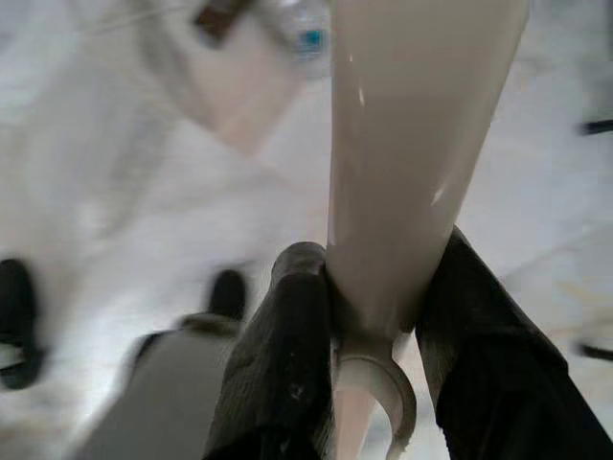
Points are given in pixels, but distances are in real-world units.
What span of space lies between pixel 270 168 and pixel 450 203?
0.61 m

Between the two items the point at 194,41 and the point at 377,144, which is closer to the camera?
the point at 377,144

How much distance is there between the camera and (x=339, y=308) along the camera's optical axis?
0.252 ft

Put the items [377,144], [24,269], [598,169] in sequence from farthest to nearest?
[598,169] → [24,269] → [377,144]

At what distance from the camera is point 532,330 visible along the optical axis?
0.222 feet

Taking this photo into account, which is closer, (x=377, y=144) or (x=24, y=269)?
(x=377, y=144)

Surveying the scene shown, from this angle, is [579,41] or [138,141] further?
[579,41]

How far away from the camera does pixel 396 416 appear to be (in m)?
0.08

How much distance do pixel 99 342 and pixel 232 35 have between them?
1.789 feet

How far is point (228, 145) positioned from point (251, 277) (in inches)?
8.84

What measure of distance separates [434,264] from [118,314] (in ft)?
2.20

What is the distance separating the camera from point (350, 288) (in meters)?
0.07

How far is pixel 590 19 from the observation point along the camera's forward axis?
0.90 m

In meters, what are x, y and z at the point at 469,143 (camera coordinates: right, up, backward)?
(0.024, 0.012, -0.057)

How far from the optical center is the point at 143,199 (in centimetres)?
63.3

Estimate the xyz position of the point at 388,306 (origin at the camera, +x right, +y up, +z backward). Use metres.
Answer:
(0.015, -0.015, -0.073)

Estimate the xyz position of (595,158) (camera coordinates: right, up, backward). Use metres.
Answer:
(0.661, 0.156, -0.892)

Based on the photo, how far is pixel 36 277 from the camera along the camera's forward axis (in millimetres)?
620

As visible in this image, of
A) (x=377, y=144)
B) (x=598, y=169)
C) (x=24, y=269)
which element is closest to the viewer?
(x=377, y=144)

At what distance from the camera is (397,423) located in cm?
7.5

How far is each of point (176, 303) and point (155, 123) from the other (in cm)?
29.7

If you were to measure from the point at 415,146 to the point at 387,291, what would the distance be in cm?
2.7

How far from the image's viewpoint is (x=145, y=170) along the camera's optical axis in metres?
0.63
